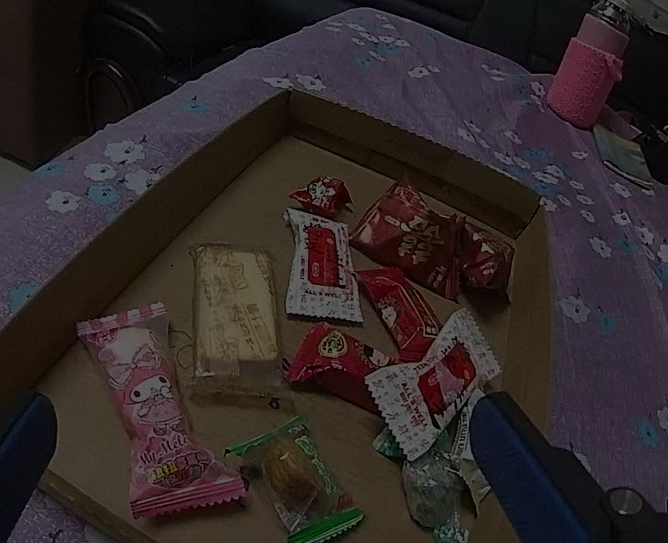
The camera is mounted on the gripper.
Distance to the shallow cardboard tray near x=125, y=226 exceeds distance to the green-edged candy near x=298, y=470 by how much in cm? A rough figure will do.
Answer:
5 centimetres.
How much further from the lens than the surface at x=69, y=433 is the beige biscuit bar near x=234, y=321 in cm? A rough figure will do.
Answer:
5 centimetres.
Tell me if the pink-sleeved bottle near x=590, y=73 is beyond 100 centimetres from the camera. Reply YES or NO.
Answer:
NO.
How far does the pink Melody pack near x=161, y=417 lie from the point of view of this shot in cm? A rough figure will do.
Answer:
16 centimetres.
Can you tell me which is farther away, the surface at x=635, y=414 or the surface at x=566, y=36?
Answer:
The surface at x=566, y=36.
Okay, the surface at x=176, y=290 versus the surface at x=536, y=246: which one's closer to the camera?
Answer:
The surface at x=176, y=290.
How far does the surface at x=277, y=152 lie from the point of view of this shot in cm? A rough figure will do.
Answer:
34 centimetres.
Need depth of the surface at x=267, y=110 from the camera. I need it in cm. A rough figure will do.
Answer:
32 centimetres.
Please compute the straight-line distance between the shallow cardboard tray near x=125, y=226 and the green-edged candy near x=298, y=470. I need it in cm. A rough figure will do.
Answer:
13 centimetres.
